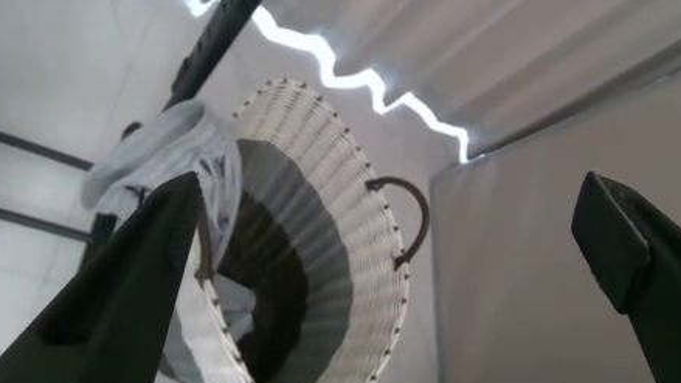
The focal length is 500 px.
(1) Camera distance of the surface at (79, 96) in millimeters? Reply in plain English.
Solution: The surface at (79, 96) appears at a camera distance of 1060mm.
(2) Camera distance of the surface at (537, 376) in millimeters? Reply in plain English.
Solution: The surface at (537, 376) appears at a camera distance of 1120mm.
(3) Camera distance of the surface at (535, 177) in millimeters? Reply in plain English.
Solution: The surface at (535, 177) appears at a camera distance of 1327mm.
